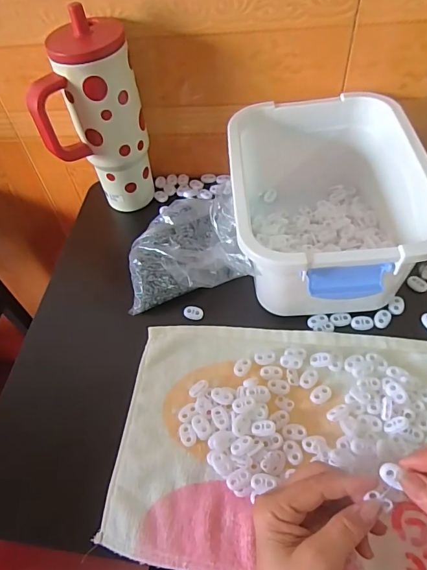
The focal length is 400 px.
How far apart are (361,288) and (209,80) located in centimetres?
33.0

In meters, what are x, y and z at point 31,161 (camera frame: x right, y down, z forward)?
(-0.294, -0.196, 0.652)

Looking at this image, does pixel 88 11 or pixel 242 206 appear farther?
pixel 88 11

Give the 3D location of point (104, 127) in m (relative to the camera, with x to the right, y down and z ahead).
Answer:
(-0.128, -0.182, 0.480)

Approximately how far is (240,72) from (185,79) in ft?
0.239

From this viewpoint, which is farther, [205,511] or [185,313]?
[185,313]

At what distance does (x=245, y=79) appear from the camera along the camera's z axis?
0.515 m

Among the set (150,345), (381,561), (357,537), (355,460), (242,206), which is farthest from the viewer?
(150,345)

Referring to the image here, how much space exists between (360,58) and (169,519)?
0.517 metres

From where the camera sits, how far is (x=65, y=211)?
0.732 meters

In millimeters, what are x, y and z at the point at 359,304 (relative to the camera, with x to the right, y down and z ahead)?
(159, 23, 451)

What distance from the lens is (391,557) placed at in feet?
1.022

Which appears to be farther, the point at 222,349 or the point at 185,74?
the point at 185,74

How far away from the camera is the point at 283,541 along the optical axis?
0.270 meters

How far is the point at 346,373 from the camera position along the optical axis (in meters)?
0.406

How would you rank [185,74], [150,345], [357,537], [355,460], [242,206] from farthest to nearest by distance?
[185,74]
[150,345]
[242,206]
[355,460]
[357,537]

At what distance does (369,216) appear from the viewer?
511mm

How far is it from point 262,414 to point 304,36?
406 mm

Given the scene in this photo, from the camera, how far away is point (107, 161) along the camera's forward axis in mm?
518

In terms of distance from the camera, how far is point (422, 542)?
318 millimetres

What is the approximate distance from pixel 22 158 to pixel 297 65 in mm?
435

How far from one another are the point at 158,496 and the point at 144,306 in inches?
8.24

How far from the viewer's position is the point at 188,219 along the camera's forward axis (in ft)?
1.642
